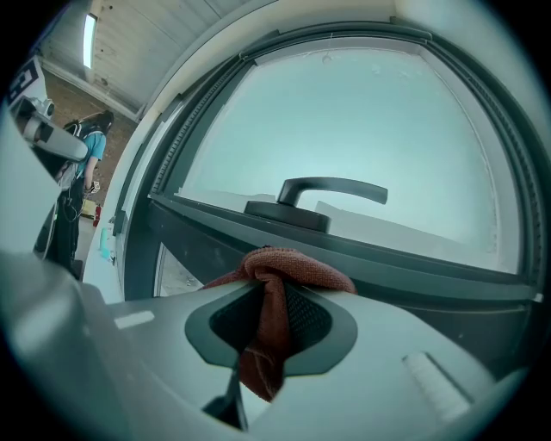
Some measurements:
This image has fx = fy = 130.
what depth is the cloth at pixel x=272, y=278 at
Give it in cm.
Estimated at 9.6 centimetres.
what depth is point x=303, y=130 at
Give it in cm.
Estimated at 22.2 centimetres.
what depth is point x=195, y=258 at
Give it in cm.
Estimated at 16.3 centimetres.
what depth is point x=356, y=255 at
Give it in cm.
Estimated at 9.5 centimetres.
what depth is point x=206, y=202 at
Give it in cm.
Estimated at 28.6 centimetres.
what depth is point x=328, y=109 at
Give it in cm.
Estimated at 21.0 centimetres.
